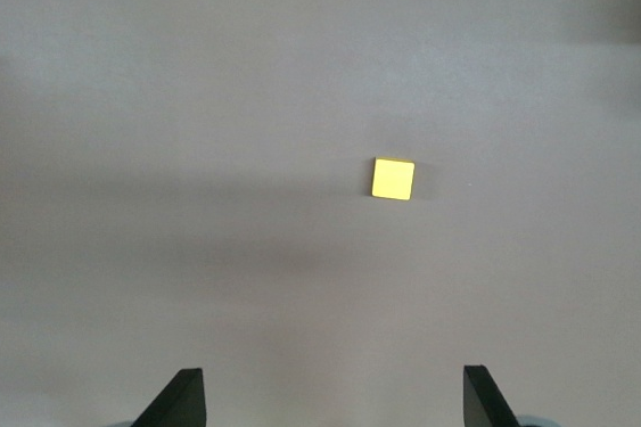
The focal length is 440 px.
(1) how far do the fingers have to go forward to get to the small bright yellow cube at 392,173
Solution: Still 0.431 metres.
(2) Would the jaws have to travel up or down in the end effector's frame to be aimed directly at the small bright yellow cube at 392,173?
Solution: Move the gripper up.
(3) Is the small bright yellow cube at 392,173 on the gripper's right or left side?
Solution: Confirmed: right.
